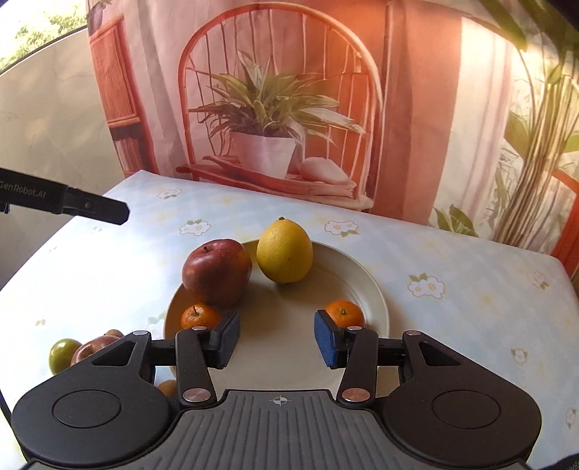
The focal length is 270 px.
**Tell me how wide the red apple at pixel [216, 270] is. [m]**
0.060 metres

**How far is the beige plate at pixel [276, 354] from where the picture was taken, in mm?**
218 millimetres

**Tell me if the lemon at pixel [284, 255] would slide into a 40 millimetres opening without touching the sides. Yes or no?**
no

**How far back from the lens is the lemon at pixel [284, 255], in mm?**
245 millimetres

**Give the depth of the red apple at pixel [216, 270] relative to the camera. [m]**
0.223 metres

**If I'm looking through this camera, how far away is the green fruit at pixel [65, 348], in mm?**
181 millimetres

